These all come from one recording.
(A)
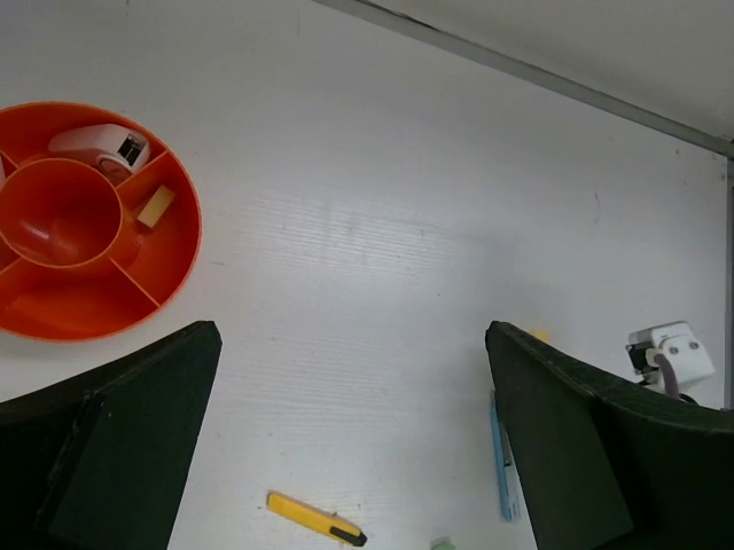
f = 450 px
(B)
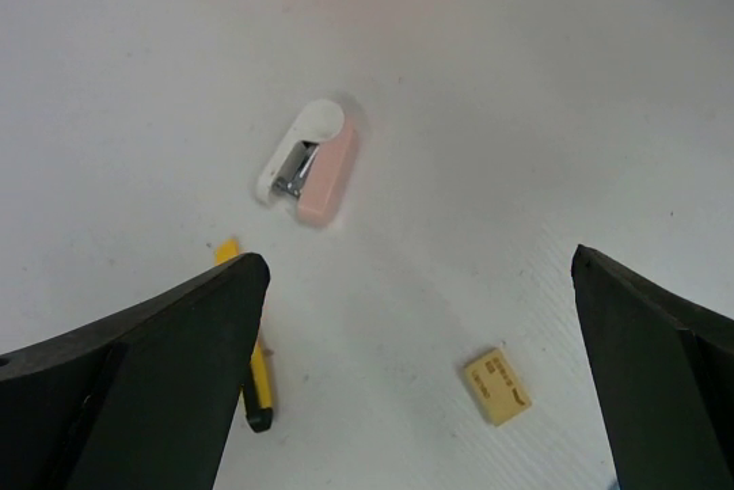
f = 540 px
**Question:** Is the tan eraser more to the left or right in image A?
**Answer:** left

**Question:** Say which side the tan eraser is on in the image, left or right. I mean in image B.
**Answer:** right

